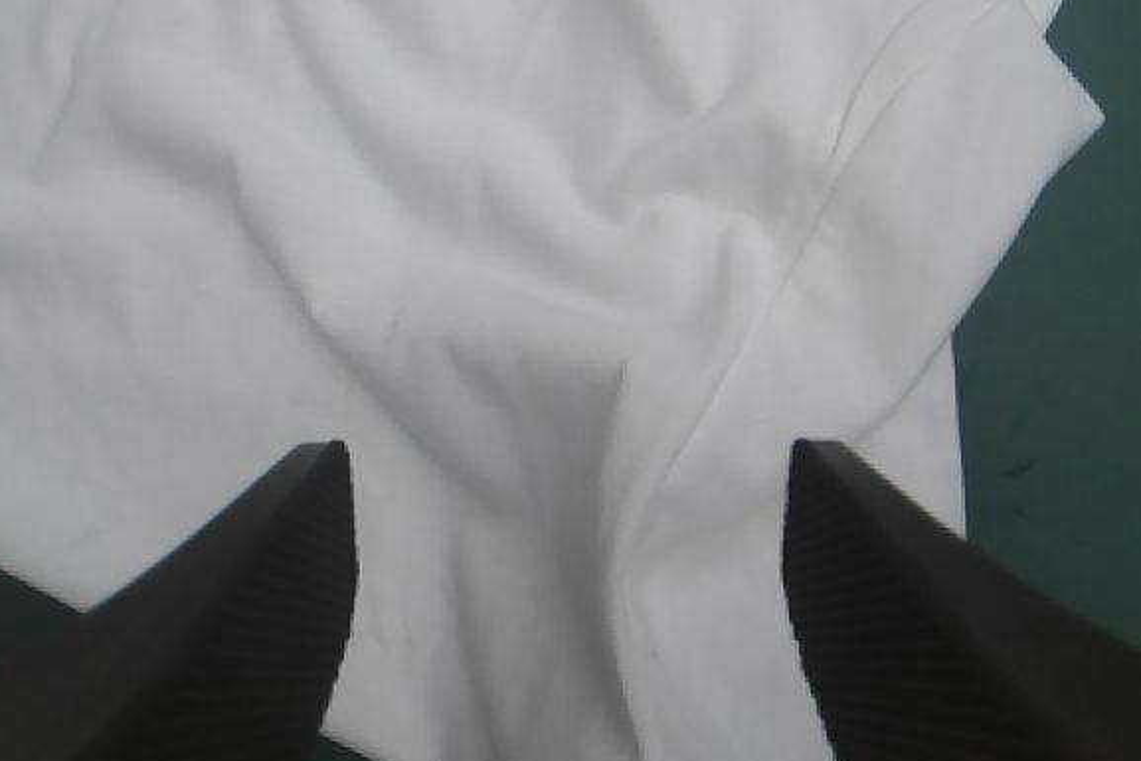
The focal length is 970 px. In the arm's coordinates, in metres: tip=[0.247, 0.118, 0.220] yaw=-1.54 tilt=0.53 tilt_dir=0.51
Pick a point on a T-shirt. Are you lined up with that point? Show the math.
T-shirt: at (574, 167)
Spot straight below the gripper: (692, 434)
Offset right in the image ~ -0.032 m
Offset up in the image ~ 0.071 m
Image right, in the arm's axes = (cos(yaw), sin(yaw)) = (cos(-1.54), sin(-1.54)) = (0.031, -1.000)
Image up, in the arm's axes = (-sin(yaw), cos(yaw)) = (1.000, 0.031)
Move = offset right * image right + offset up * image up = -0.032 * (0.031, -1.000) + 0.071 * (1.000, 0.031) = (0.070, 0.034) m
Target = tip + move = (0.247, 0.118) + (0.070, 0.034) = (0.317, 0.152) m
Distance to move = sqrt(0.070**2 + 0.034**2) = 0.078 m
Lined up (within 0.02 m)? 0.078 >= 0.02, so no
